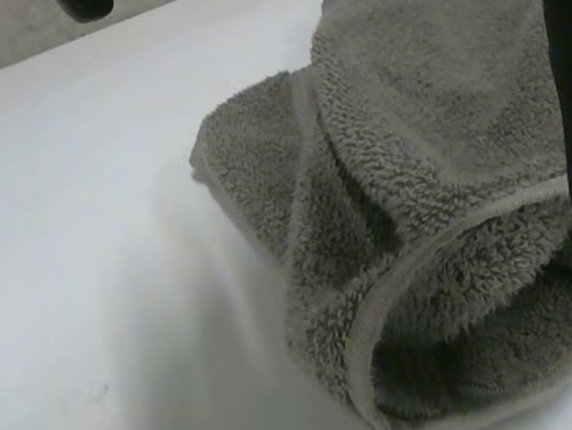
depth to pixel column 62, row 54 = 69 cm
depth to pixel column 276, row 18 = 63 cm
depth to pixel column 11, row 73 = 68 cm
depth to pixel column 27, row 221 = 46 cm
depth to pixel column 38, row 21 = 69 cm
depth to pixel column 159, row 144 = 50 cm
